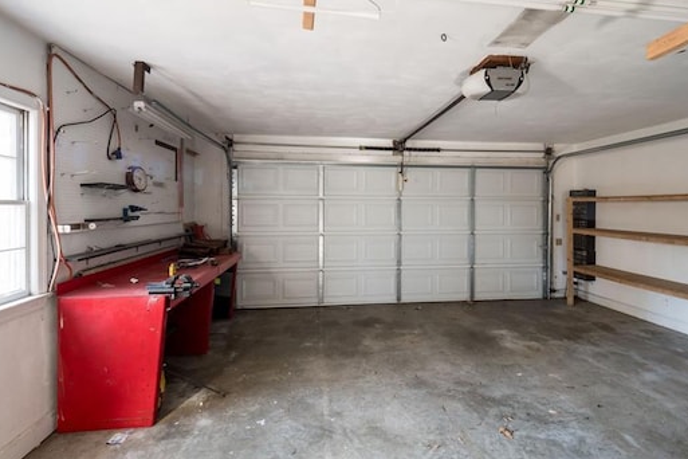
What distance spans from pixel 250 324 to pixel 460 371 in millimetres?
2745

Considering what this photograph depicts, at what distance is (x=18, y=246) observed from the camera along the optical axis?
2213 millimetres

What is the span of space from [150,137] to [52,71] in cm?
137

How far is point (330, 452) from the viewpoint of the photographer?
2.05 meters

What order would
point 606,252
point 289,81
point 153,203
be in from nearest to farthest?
point 289,81 → point 153,203 → point 606,252

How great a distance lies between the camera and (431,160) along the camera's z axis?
5.29 metres

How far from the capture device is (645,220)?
4.15 meters

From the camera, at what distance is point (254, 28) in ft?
6.96

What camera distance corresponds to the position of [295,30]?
212 centimetres

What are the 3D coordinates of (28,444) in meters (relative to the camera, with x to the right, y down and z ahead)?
(-1.87, 1.29, 2.20)

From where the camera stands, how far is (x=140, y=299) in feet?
7.69

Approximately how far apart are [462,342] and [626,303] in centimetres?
284

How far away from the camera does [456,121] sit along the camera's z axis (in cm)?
406

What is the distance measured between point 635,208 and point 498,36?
12.9ft

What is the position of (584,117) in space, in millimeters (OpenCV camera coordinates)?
(2839, -1317, 3726)

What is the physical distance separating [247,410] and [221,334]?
1.75 metres

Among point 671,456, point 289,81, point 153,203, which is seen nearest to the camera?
point 671,456

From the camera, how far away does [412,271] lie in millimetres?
5352

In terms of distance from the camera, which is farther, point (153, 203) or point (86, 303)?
point (153, 203)

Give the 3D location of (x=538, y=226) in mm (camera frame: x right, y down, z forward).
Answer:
(3311, -55, 5412)

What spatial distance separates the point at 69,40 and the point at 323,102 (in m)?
1.94

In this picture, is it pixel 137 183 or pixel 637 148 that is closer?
pixel 137 183

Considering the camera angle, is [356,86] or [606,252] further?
[606,252]
